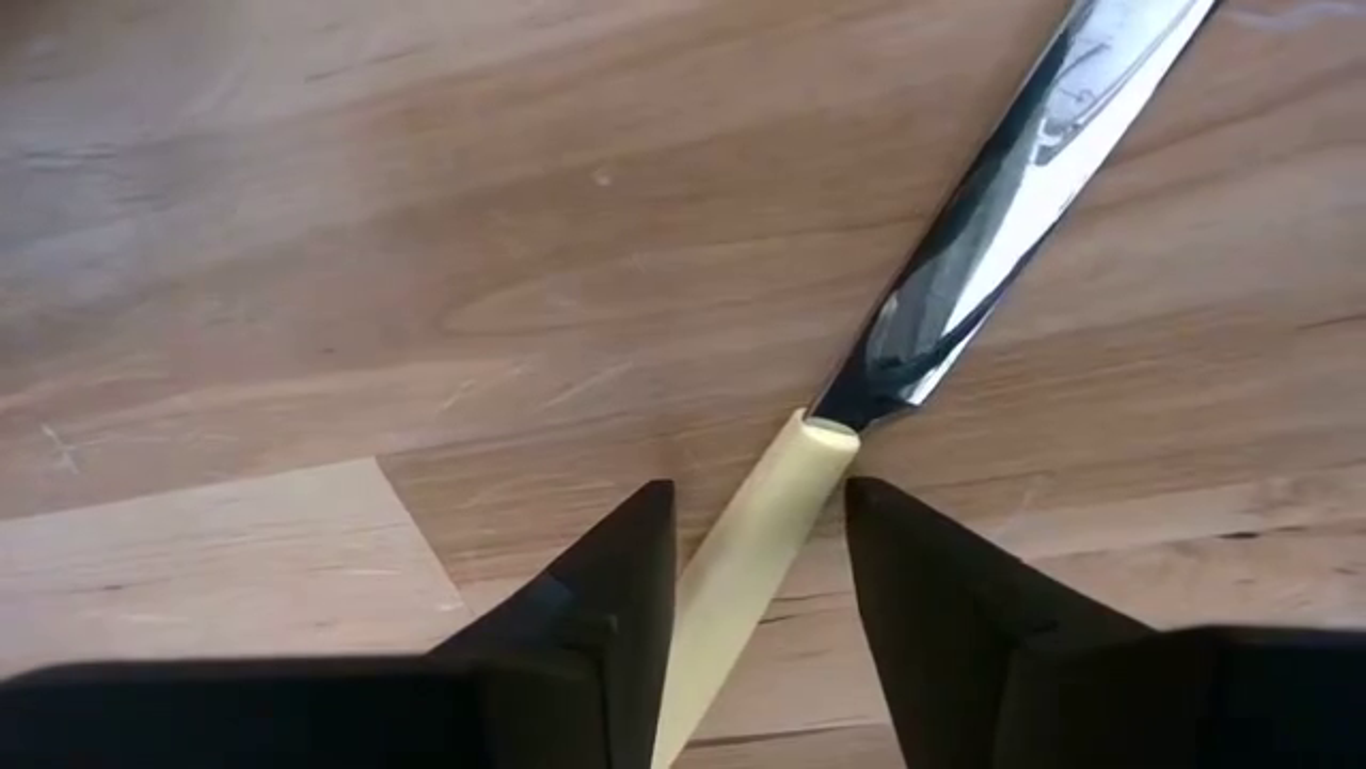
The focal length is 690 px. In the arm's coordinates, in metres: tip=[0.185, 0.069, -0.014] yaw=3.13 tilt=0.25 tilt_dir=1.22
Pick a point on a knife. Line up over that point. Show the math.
Knife: pixel (972, 244)
Spot straight below the gripper: (759, 503)
Offset right in the picture ≈ 0.025 m
Offset up in the picture ≈ 0.041 m
Picture right, in the arm's axes = (cos(yaw), sin(yaw)) = (cos(3.13), sin(3.13)) = (-1.000, 0.012)
Picture up, in the arm's axes = (-sin(yaw), cos(yaw)) = (-0.012, -1.000)
Move = offset right * picture right + offset up * picture up = 0.025 * (-1.000, 0.012) + 0.041 * (-0.012, -1.000) = (-0.025, -0.041) m
New position = tip + move = (0.185, 0.069) + (-0.025, -0.041) = (0.160, 0.028) m
Distance to move = sqrt((-0.025)^2 + (-0.041)^2) = 0.048 m
Lined up to begin with (within 0.02 m)? 0.048 >= 0.02, so no
